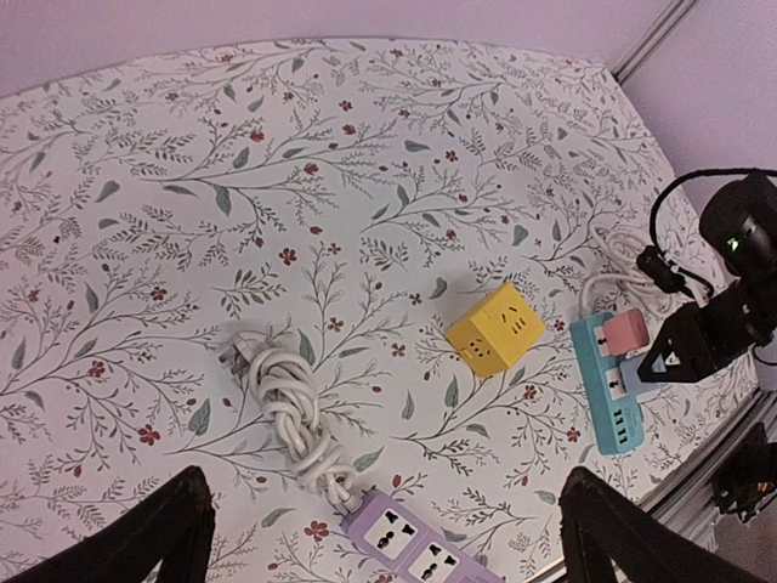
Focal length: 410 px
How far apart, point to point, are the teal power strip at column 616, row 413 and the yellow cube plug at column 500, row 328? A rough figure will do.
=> Looks like 186 millimetres.
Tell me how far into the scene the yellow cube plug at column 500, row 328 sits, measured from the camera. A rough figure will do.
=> The depth is 348 millimetres.
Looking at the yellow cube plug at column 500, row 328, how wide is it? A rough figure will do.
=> Just about 80 millimetres.
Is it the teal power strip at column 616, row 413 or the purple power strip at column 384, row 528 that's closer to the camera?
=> The purple power strip is the nearer one.
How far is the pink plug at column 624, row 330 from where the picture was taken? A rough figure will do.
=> It's about 384 millimetres away.
